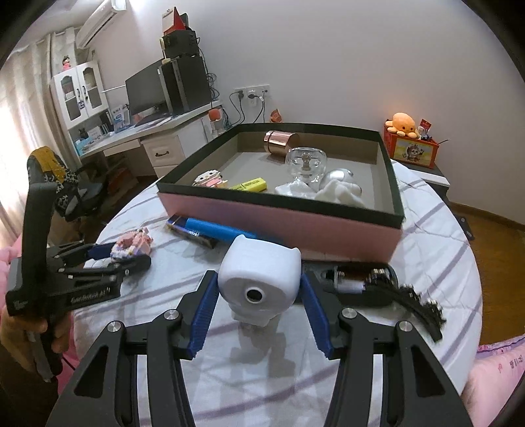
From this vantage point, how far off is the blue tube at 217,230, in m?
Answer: 0.188m
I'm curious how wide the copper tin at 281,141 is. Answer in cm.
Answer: 5.8cm
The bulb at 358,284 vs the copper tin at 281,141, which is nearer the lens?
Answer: The bulb
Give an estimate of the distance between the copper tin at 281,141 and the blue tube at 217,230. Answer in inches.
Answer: 7.9in
